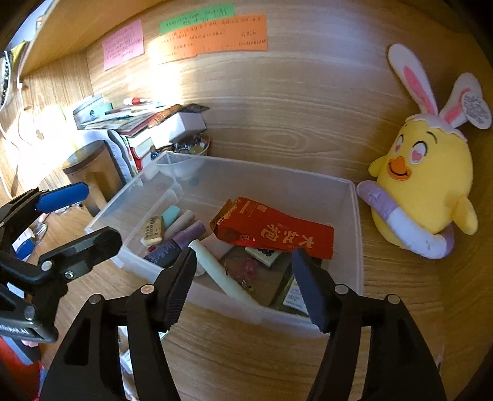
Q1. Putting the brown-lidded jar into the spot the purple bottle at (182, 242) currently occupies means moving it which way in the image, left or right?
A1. right

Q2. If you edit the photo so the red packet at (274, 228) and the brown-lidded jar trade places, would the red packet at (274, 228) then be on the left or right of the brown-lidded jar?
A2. left

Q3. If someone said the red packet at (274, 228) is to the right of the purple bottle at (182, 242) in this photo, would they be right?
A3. yes

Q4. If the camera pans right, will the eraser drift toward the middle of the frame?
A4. no

